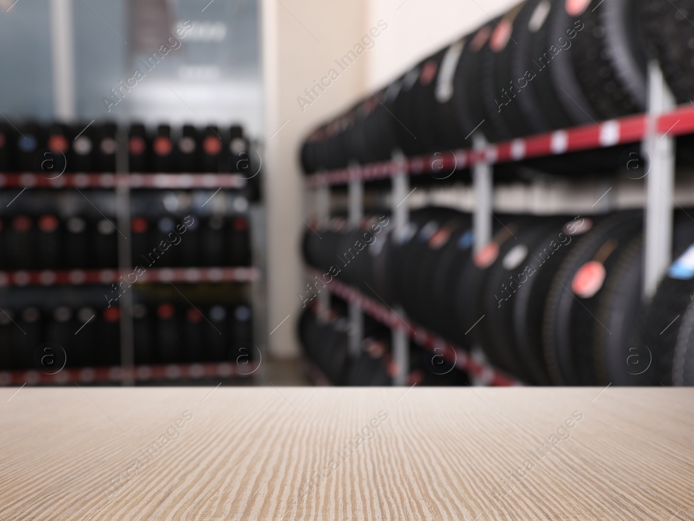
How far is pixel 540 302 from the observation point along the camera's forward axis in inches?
61.8

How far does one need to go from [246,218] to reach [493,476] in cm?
484

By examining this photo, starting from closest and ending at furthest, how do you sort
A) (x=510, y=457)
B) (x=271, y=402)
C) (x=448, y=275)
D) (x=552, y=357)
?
(x=510, y=457), (x=271, y=402), (x=552, y=357), (x=448, y=275)

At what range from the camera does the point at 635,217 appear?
60.4 inches

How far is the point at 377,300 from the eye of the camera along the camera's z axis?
3.33 m

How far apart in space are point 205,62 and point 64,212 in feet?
6.68

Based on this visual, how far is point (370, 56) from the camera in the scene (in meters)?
5.79

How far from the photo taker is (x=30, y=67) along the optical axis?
19.9 feet

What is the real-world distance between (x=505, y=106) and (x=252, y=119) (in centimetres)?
491

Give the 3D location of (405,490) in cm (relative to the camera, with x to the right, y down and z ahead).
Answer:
(4, 16, 43)

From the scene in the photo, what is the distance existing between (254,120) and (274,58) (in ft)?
2.43

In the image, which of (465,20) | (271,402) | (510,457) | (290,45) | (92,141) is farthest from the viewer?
(290,45)

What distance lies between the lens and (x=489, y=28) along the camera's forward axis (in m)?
1.99

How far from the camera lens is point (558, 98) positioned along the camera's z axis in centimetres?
157

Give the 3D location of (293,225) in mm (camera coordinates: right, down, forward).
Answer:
(-514, -339, 6086)

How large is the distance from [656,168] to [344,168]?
2.93m

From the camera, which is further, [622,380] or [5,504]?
[622,380]

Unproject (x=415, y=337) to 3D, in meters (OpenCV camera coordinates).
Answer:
(0.31, 0.35, 2.84)

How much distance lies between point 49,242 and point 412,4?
3.26 meters

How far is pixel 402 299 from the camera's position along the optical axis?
2740 mm

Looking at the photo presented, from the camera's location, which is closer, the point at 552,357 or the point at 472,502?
the point at 472,502

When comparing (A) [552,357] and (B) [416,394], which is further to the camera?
(A) [552,357]

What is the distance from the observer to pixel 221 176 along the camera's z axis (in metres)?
5.04
